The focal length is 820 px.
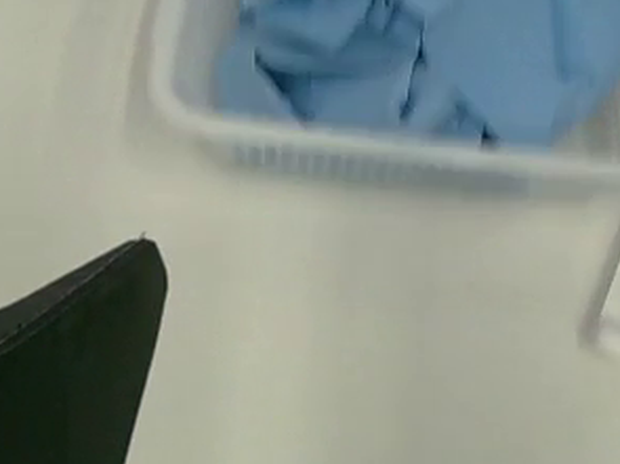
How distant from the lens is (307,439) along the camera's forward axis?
0.506 metres

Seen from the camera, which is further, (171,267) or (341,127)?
(171,267)

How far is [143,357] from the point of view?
14.5cm

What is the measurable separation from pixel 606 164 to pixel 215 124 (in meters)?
0.239

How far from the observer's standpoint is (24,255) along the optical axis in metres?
0.550

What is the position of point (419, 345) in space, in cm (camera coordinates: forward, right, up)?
(53.6, 7.2, -7.3)

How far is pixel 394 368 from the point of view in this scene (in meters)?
0.529

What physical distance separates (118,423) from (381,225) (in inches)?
17.71

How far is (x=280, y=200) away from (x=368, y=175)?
6.4 cm

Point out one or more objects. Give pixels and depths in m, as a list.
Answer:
- blue shirt (429, 1): 0.501 m
- container (429, 160): 0.487 m

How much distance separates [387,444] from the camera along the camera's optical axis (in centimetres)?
50.6

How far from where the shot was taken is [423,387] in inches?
20.63

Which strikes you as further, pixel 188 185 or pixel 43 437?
pixel 188 185

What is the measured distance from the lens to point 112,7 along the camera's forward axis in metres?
0.648

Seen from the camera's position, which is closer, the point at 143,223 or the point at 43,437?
the point at 43,437

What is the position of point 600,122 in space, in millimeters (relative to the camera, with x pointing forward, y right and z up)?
(604, 222, 83)

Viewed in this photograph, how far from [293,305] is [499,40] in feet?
0.729

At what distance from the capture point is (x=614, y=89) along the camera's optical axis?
589mm
